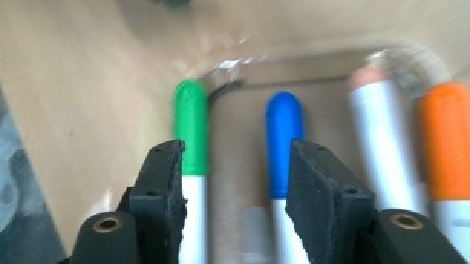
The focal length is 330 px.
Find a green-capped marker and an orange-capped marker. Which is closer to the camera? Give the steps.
Green-capped marker: pixel (190, 99), depth: about 16.2 cm
Orange-capped marker: pixel (456, 180), depth: about 12.8 cm
Depths: 12.8 < 16.2
Closer to the camera: orange-capped marker
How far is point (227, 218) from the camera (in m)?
0.164
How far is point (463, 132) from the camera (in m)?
0.130
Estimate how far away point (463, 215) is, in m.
0.126
